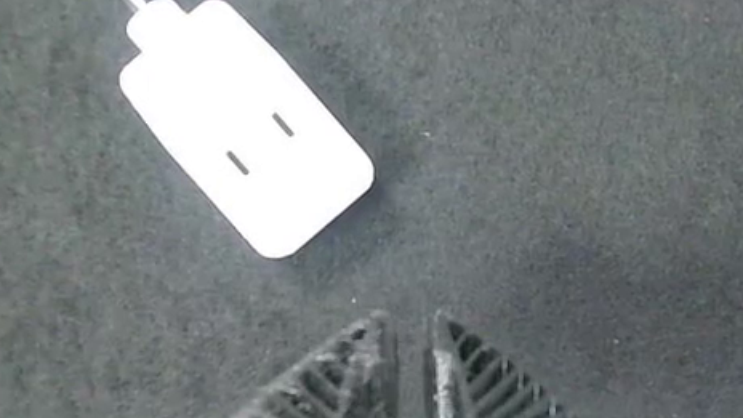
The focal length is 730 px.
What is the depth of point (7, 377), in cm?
16.5
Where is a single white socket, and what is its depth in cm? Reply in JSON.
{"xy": [250, 148], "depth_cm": 15.0}
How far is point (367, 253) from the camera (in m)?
0.172
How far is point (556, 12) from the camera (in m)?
0.176
